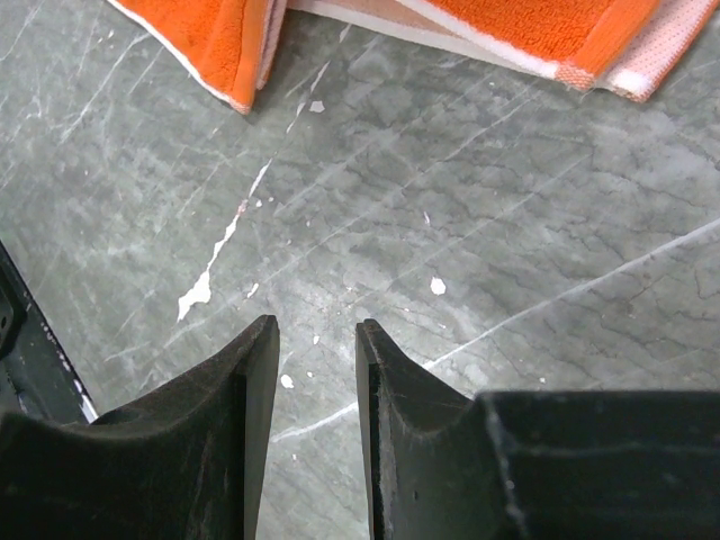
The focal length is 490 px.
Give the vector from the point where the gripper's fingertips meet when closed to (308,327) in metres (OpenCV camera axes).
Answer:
(-0.013, 0.011, 0.097)

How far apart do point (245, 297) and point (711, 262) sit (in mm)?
207

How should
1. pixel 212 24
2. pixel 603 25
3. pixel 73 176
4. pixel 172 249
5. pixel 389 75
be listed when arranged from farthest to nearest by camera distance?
pixel 73 176
pixel 172 249
pixel 212 24
pixel 389 75
pixel 603 25

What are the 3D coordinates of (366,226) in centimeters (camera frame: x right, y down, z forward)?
(0.2, -2.1, 23.2)

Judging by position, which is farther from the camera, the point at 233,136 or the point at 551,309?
the point at 233,136

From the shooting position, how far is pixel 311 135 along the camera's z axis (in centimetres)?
25.0

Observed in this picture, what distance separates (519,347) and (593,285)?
3.6 centimetres

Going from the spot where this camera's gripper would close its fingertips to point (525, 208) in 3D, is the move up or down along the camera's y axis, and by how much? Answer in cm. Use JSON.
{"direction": "up", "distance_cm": 4.2}

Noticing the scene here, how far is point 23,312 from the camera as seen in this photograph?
38.4 cm

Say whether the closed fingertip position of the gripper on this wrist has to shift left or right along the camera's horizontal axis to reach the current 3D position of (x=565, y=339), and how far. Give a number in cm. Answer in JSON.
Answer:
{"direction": "right", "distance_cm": 9.0}

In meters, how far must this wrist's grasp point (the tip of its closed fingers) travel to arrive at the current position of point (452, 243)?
0.086

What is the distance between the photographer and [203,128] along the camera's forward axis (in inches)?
11.44

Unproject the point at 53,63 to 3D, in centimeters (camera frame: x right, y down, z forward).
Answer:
(-25.2, -16.9, 38.3)

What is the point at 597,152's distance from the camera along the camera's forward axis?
185 millimetres

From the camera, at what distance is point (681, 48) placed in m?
0.169

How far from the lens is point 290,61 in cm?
25.9

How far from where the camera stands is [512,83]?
202 mm

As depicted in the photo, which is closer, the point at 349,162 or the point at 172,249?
the point at 349,162

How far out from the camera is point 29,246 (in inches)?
15.28

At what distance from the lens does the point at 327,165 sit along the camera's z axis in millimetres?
245

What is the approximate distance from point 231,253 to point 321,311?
69 millimetres

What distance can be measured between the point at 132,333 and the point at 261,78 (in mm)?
184

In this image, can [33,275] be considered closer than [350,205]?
No

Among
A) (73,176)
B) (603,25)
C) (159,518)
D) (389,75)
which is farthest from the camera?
(73,176)

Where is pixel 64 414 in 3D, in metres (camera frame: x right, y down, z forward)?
(-0.219, 0.107, 0.349)
